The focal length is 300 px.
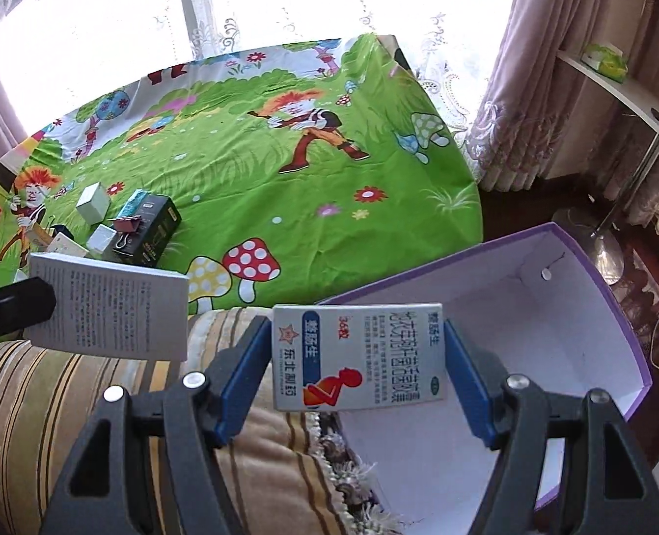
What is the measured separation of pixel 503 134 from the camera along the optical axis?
80.0 cm

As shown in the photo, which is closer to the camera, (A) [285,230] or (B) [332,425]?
(B) [332,425]

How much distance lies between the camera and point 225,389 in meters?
0.075

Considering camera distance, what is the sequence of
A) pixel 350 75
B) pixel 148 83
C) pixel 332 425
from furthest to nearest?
pixel 148 83
pixel 350 75
pixel 332 425

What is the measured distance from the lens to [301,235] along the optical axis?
30.7cm

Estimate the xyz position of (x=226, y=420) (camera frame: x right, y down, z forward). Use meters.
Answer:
(-0.028, 0.040, 0.069)

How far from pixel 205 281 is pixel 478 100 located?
1087 millimetres

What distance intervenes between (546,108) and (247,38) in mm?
949

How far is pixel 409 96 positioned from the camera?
1.162 feet

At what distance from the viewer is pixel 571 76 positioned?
1.958 ft

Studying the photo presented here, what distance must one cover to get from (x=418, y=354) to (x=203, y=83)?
2.298 feet

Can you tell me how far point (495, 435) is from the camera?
0.189 ft

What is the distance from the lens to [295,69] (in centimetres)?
54.4

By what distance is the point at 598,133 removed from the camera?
874 millimetres

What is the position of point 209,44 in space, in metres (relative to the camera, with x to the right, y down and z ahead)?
(-0.316, -0.537, 0.553)

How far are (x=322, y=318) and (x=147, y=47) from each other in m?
0.878

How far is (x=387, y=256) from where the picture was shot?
0.284m

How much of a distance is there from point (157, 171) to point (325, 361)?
432 mm

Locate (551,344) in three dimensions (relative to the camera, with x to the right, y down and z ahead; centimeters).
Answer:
(29.0, 11.1, 31.3)

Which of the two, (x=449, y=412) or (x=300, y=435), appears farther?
(x=449, y=412)

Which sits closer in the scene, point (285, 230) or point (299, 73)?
point (285, 230)

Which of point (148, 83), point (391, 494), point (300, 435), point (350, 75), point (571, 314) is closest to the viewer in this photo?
point (300, 435)

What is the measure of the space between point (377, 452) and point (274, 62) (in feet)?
2.396
